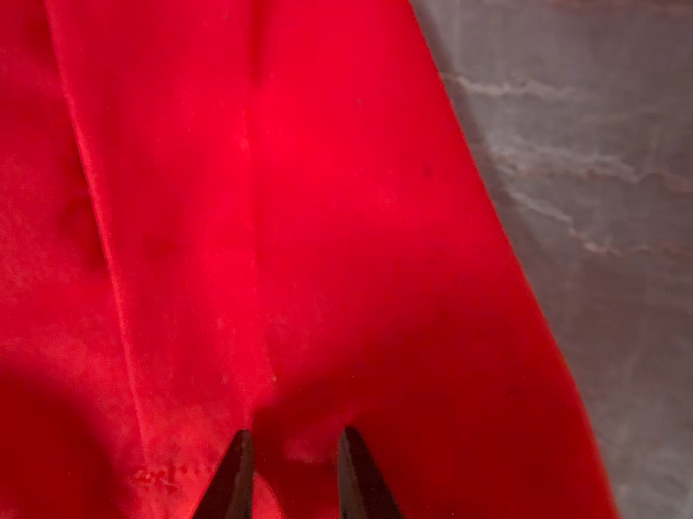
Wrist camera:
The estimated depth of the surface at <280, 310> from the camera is 0.088 meters.
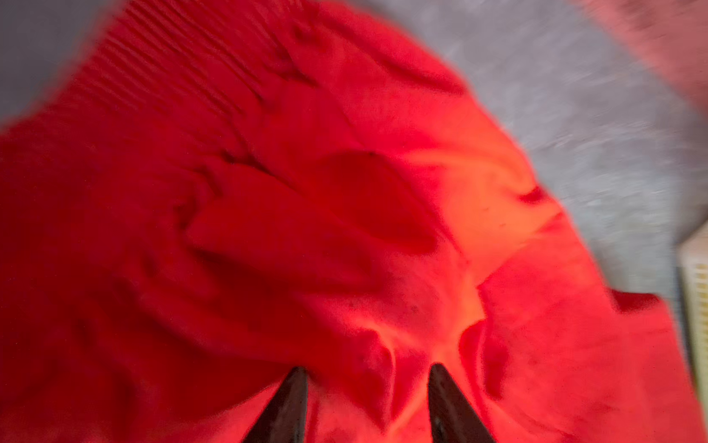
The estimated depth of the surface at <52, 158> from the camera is 0.115 meters.
